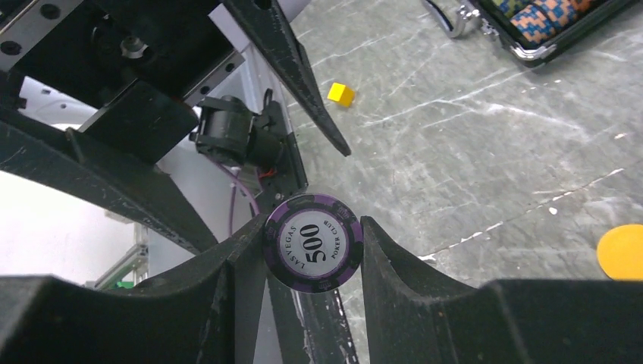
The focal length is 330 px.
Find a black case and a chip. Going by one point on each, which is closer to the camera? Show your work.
Black case: at (545, 52), depth ≈ 30.1 cm
Chip: at (313, 242), depth ≈ 12.9 cm
Comparison: 12.9 < 30.1
Closer: chip
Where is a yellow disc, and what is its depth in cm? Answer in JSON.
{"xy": [619, 250], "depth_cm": 25.9}
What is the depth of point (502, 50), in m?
0.361
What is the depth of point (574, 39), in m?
0.300
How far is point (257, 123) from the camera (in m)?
0.596
